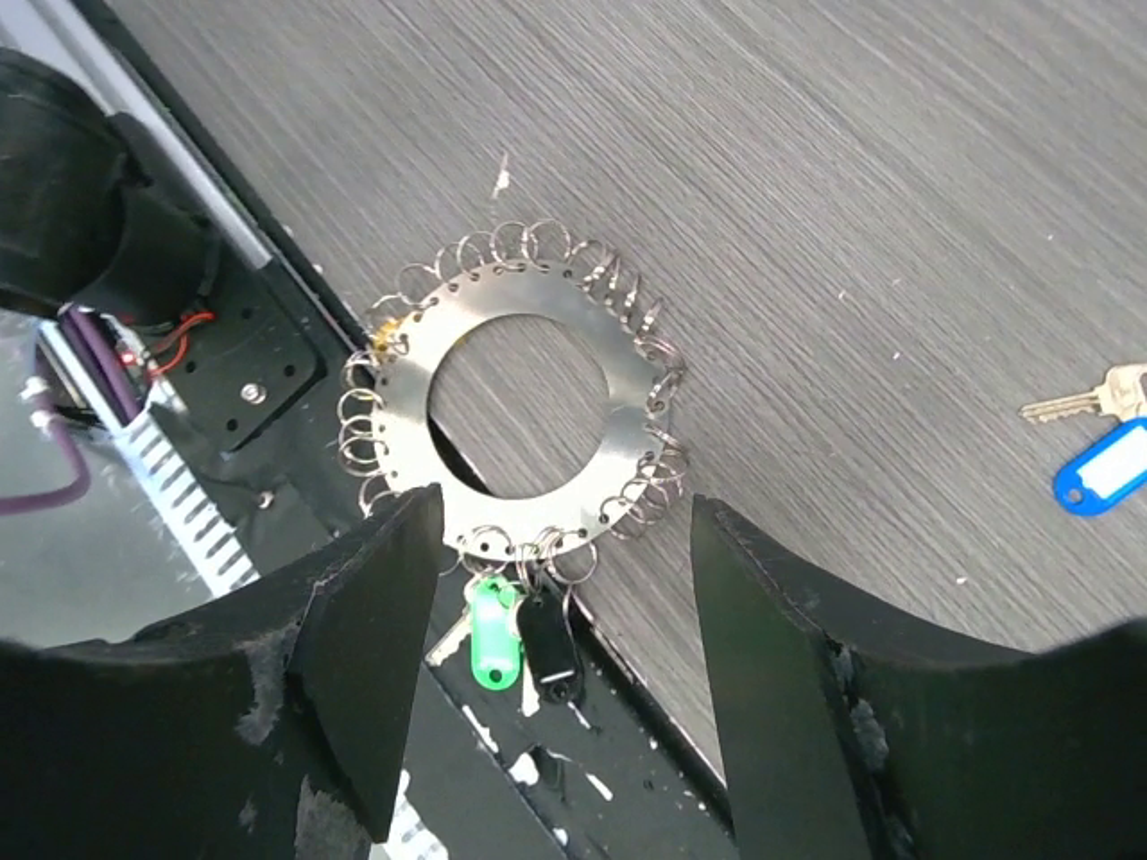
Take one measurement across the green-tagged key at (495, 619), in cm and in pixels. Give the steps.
Real size ≈ 4.9 cm
Endpoints: (494, 577), (497, 690)
Apparent size = √((497 - 494)² + (690 - 577)²) = 113 px
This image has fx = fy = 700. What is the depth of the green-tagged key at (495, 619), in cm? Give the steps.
Depth = focal length · real size / apparent size = 700 · 4.9 / 113 = 30.4 cm
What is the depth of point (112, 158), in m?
0.265
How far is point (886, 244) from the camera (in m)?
0.300
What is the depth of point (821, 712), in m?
0.072
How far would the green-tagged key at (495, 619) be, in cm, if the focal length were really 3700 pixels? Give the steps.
Depth = focal length · real size / apparent size = 3700 · 4.9 / 113 = 160.4 cm
